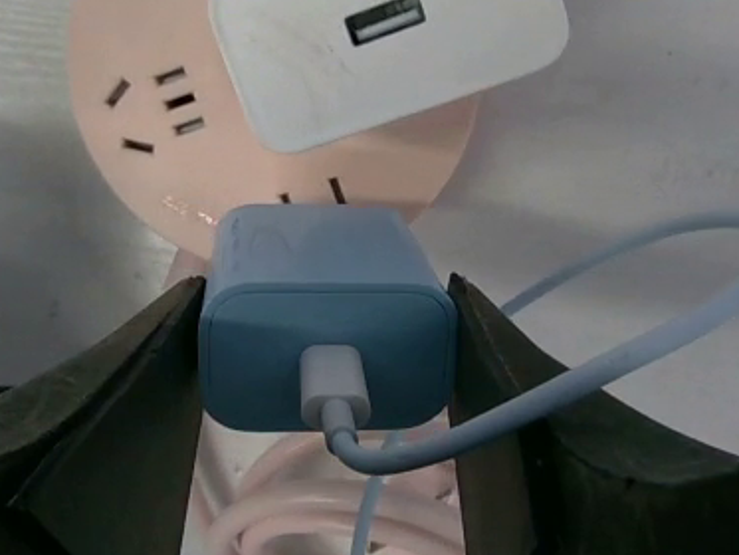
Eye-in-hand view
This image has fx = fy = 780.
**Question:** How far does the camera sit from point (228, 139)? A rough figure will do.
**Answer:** 0.19 m

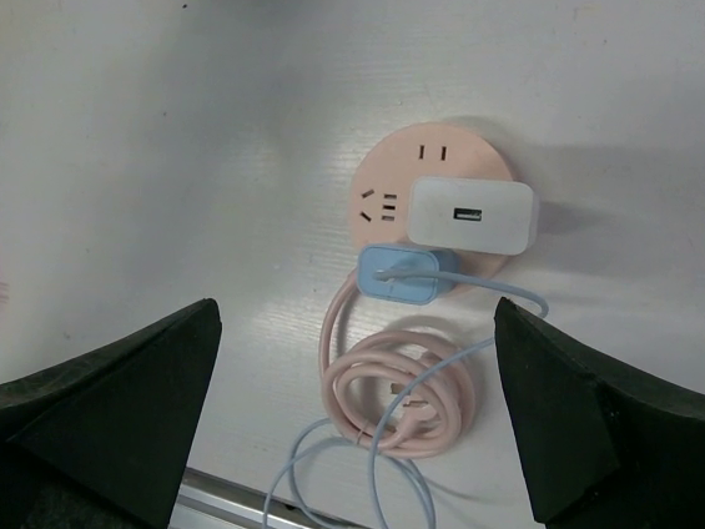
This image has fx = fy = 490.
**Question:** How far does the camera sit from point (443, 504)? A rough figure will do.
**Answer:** 0.32 m

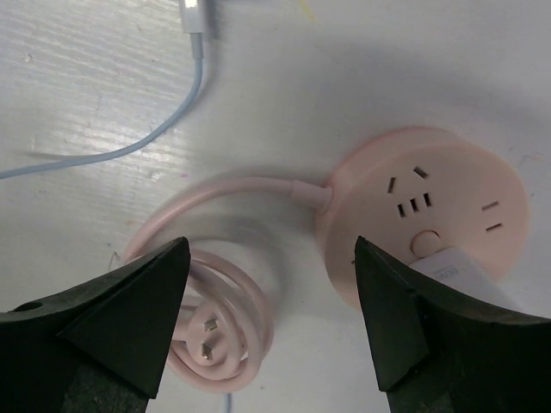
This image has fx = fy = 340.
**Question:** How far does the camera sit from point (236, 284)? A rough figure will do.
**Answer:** 0.17 m

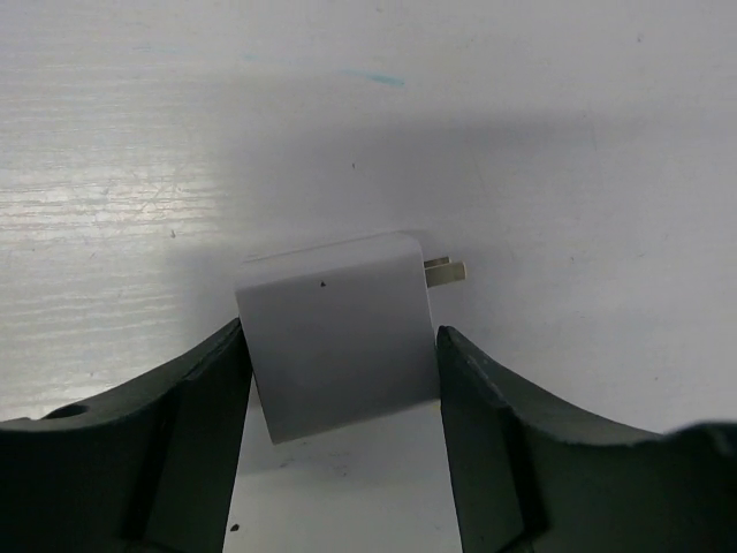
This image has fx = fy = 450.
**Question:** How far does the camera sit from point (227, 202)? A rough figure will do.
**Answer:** 0.14 m

